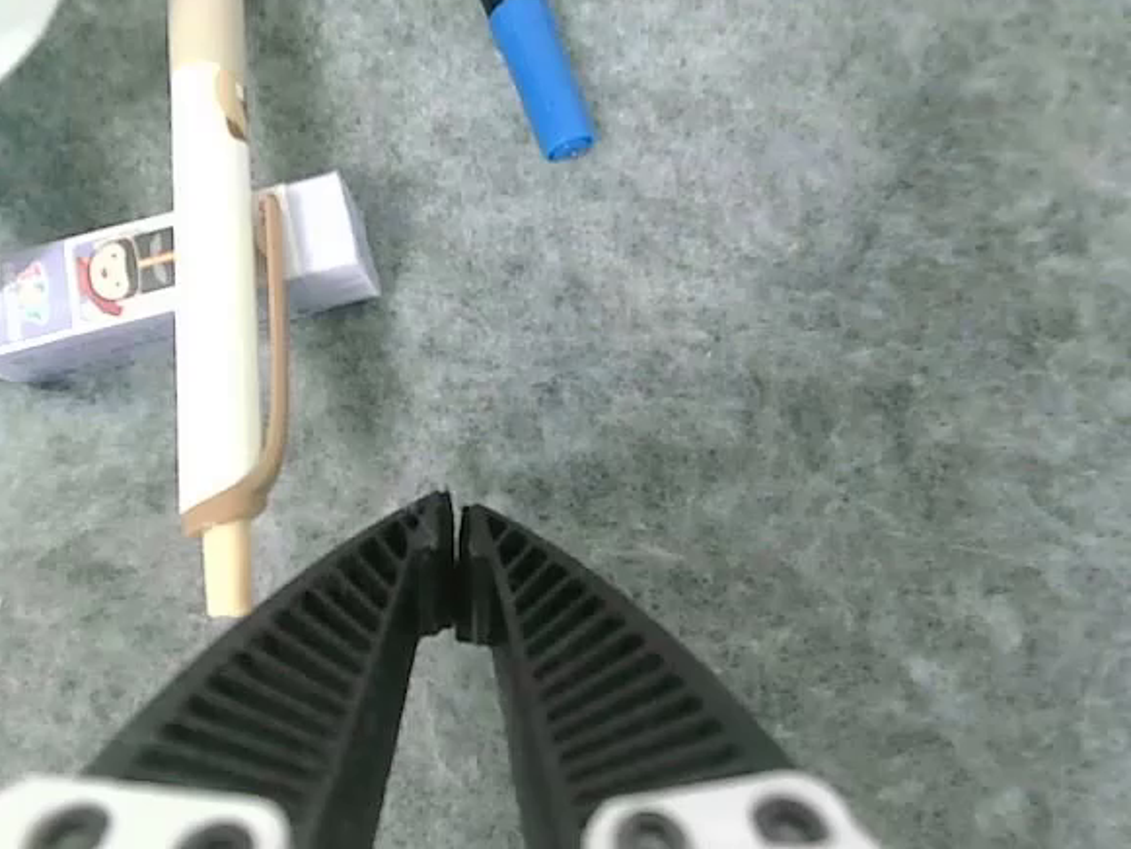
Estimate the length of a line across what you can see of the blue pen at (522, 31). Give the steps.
Actual size: about 1.0 cm
Opposite edges: (496, 42), (556, 19)
Apparent size = sqrt((556 - 496)^2 + (42 - 19)^2) = 64 px
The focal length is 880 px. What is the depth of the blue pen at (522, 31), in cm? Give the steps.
Distance = focal length * actual size / apparent size = 880 * 1.0 / 64 = 13.8 cm
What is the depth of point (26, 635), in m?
0.146
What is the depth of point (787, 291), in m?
0.144
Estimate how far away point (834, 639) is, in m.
0.138
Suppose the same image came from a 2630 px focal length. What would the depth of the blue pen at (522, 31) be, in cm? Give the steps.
Distance = focal length * actual size / apparent size = 2630 * 1.0 / 64 = 41.1 cm
